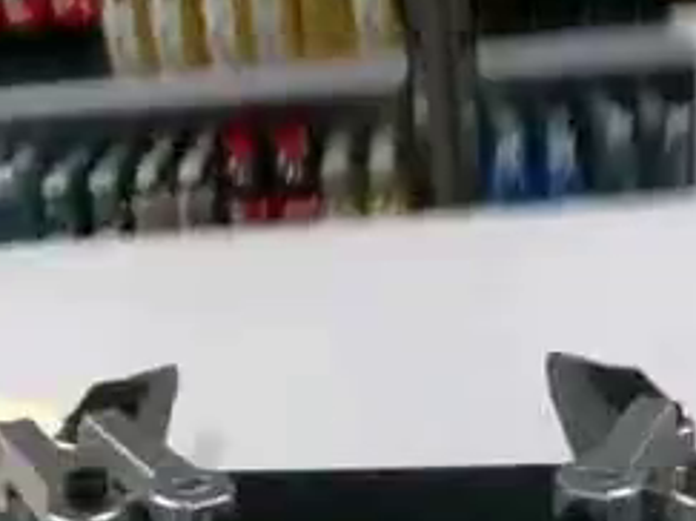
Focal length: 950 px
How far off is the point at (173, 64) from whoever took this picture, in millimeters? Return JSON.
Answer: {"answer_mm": 1366}
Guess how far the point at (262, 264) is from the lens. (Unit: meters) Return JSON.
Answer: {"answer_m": 0.583}
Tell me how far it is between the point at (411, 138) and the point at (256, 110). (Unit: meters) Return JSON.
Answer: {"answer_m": 0.271}
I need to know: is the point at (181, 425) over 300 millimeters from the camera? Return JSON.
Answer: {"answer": true}
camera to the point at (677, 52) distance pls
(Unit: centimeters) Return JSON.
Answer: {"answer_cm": 125.2}
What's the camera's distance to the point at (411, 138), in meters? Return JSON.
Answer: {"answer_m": 1.435}
